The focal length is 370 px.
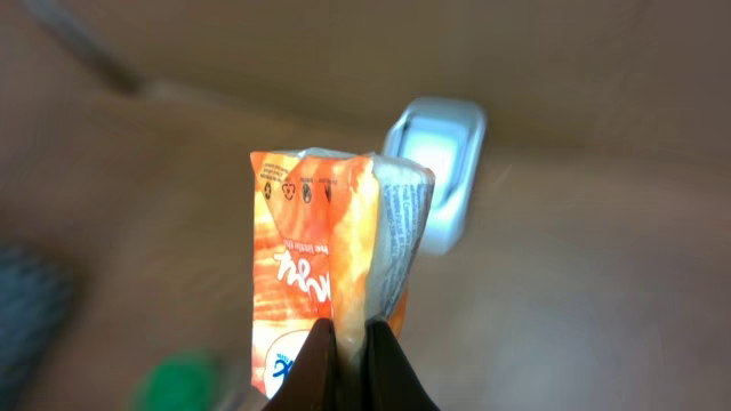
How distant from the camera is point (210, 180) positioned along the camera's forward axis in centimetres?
52.4

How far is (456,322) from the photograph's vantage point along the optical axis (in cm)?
37.2

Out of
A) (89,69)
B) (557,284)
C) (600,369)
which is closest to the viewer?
(600,369)

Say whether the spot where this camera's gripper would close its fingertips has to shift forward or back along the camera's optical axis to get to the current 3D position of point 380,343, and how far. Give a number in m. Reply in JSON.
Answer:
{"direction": "back", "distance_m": 0.017}

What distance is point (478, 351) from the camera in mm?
356

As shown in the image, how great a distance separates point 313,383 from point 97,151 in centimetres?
69.4

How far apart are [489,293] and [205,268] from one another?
0.333m

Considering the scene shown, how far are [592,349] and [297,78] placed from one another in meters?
0.418

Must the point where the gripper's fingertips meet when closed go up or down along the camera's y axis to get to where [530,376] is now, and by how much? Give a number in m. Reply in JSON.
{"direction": "down", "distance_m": 0.123}

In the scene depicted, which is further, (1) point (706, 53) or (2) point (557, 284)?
(2) point (557, 284)

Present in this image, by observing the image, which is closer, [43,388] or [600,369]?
[600,369]

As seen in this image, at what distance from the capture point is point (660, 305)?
0.347m

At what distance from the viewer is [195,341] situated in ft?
1.347

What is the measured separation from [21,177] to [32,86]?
0.753 feet

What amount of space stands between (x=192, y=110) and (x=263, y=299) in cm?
55.9

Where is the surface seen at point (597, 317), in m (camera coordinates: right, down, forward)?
(0.225, 0.109, 0.351)

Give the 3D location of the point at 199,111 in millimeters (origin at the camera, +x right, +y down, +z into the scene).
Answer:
(-262, -149, 593)

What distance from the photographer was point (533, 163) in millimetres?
420

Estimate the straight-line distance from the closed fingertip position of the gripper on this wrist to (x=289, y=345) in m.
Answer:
0.035

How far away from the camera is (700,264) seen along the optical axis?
0.359 meters

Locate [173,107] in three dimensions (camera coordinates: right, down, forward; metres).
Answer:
(-0.316, -0.161, 0.615)

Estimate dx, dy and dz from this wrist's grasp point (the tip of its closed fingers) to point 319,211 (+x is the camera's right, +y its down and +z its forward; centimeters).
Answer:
(-1.3, -3.2, 1.8)

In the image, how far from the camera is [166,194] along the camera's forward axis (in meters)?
0.527

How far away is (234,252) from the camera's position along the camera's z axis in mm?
459

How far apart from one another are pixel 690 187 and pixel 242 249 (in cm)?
49.3

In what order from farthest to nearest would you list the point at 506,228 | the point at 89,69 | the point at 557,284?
the point at 89,69 → the point at 506,228 → the point at 557,284

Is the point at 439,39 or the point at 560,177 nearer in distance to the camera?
the point at 439,39
